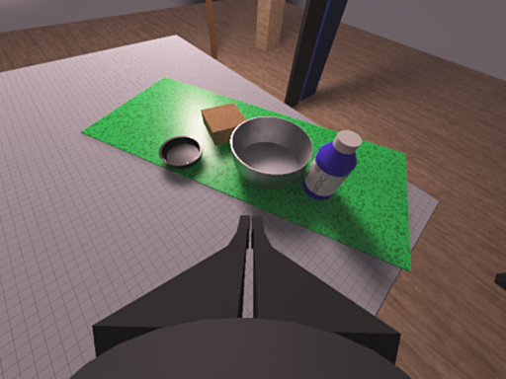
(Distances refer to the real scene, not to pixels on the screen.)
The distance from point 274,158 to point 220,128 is 114 mm.
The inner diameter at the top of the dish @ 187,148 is 66 mm.
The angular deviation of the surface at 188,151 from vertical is 90°.
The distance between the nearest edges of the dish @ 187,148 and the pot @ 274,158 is 55 mm.
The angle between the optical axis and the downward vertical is 33°.
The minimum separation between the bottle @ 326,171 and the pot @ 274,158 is 5 mm.
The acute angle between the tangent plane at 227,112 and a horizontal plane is 0°.
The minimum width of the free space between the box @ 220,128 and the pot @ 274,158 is 17 mm.
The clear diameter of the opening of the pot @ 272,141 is 131 mm.
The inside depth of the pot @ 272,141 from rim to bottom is 52 mm.
